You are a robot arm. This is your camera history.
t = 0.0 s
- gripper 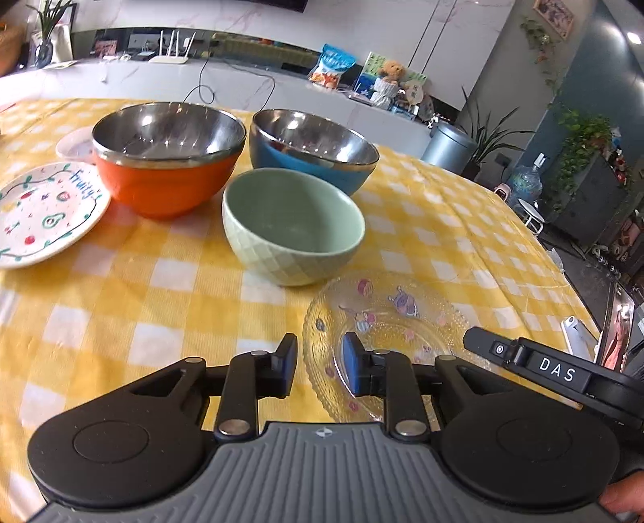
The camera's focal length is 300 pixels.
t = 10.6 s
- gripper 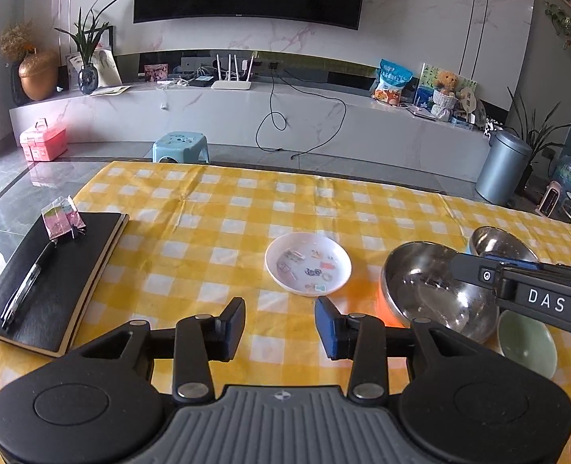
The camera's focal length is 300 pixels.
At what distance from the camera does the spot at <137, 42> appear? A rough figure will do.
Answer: 1317 mm
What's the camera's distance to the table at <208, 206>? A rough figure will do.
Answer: 409 mm
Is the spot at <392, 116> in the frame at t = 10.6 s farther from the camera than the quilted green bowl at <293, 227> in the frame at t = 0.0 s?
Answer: yep
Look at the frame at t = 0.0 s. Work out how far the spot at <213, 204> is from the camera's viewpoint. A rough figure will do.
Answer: 264 mm
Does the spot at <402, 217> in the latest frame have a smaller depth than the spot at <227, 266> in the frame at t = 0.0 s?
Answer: nope
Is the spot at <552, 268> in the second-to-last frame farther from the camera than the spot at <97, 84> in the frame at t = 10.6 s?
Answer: nope
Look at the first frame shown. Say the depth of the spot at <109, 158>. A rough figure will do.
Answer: 159 mm
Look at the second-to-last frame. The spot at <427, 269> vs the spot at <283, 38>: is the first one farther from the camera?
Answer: nope
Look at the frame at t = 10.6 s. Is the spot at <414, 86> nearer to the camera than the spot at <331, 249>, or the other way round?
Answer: the spot at <331, 249>
